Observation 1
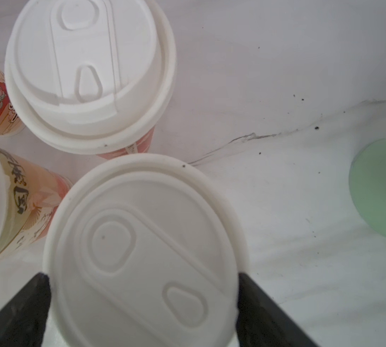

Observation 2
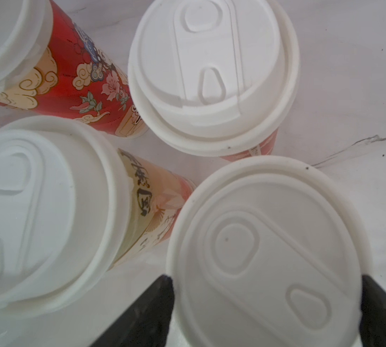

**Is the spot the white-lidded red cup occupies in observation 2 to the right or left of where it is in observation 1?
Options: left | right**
right

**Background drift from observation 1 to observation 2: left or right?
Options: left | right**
right

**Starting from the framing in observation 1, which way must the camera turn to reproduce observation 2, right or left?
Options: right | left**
left

